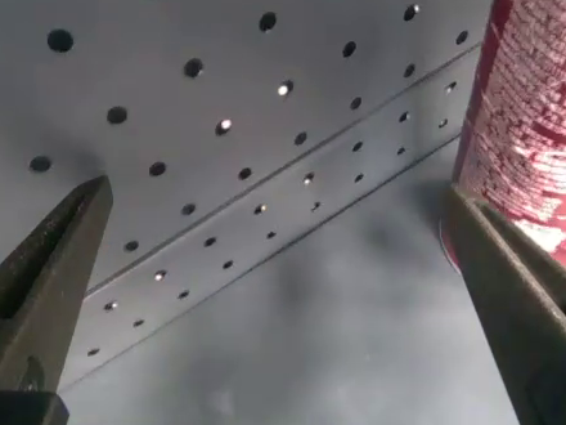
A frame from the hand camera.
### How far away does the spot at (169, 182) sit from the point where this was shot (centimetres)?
14.0 cm

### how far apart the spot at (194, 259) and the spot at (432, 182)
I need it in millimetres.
124 mm

